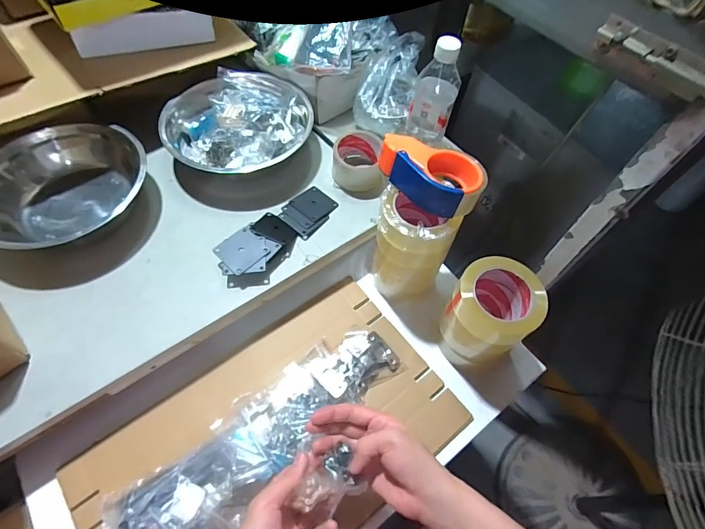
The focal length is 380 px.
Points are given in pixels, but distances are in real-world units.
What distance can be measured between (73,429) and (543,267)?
0.775 m

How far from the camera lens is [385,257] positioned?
23.46 inches

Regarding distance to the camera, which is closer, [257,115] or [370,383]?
[370,383]

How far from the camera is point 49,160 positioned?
0.605 meters

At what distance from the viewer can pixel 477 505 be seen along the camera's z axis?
371 millimetres

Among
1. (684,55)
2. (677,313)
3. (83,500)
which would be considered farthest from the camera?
(677,313)

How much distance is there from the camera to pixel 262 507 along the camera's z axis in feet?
1.216

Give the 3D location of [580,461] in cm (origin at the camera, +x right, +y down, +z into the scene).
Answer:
(69.8, 60.3, 117.5)

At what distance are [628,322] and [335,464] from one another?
6.189 ft

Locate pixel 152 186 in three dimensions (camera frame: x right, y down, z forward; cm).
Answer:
(-34.1, -13.3, 65.7)

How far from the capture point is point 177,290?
1.861ft

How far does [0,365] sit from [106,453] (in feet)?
0.574

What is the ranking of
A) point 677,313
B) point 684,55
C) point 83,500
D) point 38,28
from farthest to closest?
point 38,28 → point 677,313 → point 83,500 → point 684,55

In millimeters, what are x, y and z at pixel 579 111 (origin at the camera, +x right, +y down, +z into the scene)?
(402, -271, 681)

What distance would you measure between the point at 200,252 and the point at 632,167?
1.993 ft

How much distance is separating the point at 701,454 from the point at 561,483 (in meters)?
0.760

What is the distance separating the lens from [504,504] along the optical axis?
46.65 inches

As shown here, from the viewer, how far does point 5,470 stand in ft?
1.790

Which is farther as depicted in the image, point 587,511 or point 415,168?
point 587,511

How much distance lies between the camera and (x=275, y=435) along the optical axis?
0.506 meters

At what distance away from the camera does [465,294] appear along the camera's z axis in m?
0.509

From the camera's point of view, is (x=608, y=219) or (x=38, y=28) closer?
(x=608, y=219)

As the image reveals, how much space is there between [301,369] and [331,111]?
0.489m
